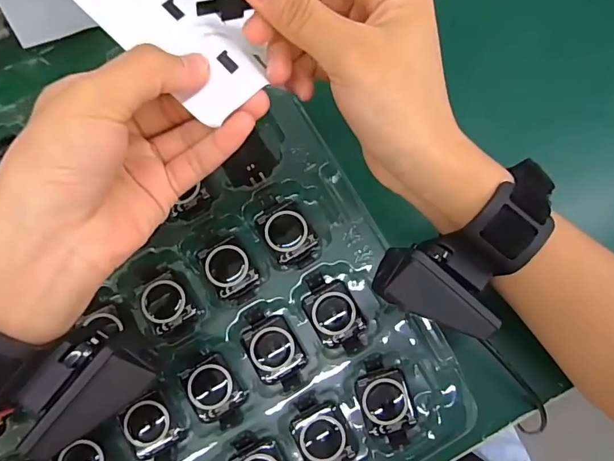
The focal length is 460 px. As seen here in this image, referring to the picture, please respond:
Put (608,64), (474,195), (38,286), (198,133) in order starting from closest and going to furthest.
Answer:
(38,286), (474,195), (198,133), (608,64)

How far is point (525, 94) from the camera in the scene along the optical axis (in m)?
0.483

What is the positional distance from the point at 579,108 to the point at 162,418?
0.462 meters

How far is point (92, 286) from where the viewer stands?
0.202 meters

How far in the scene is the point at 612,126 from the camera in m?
0.428

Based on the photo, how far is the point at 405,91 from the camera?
19.5 cm

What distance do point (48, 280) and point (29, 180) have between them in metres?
0.038

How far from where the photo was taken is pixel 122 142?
199 millimetres

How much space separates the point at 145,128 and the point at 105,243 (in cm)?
6.8

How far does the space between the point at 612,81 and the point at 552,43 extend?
6.9 centimetres

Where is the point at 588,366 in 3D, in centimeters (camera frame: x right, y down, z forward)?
(15.8, 7.6, 23.3)

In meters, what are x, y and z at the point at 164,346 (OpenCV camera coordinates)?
(-0.088, 0.074, 0.289)

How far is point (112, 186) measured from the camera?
220 millimetres

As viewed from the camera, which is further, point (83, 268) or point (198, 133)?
point (198, 133)

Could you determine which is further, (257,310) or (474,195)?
(257,310)

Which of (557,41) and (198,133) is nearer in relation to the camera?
(198,133)

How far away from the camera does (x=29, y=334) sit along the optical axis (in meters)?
0.189

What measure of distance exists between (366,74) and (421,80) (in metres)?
0.024

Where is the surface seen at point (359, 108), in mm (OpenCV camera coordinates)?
(24, -51, 203)

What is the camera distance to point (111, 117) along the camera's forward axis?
7.64 inches

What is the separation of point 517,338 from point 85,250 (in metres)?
0.249

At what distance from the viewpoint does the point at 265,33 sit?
0.712 ft

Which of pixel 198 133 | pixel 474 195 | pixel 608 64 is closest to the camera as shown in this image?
pixel 474 195
